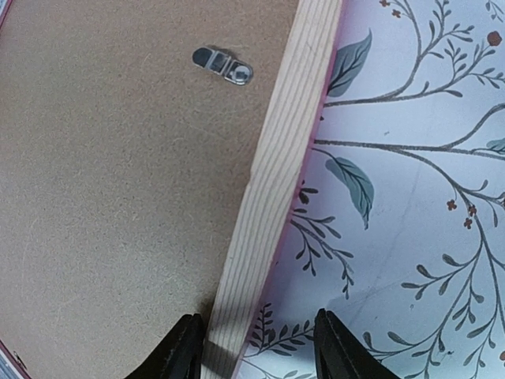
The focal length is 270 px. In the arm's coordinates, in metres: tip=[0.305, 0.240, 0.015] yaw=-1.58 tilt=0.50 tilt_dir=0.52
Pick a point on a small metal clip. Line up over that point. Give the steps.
Small metal clip: pixel (215, 61)
Spot straight below the gripper: (258, 323)
Offset right in the picture ≈ -0.014 m
Offset up in the picture ≈ 0.100 m
Picture right, in the arm's axes = (cos(yaw), sin(yaw)) = (cos(-1.58), sin(-1.58)) = (-0.009, -1.000)
Picture up, in the arm's axes = (-sin(yaw), cos(yaw)) = (1.000, -0.009)
Move = offset right × picture right + offset up × picture up = -0.014 × (-0.009, -1.000) + 0.100 × (1.000, -0.009) = (0.100, 0.013) m
Goal = tip + move = (0.305, 0.240) + (0.100, 0.013) = (0.405, 0.253) m
Length of the move = √(0.100² + 0.013²) = 0.101 m
Already lined up (within 0.02 m)? 0.101 ≥ 0.02, so no
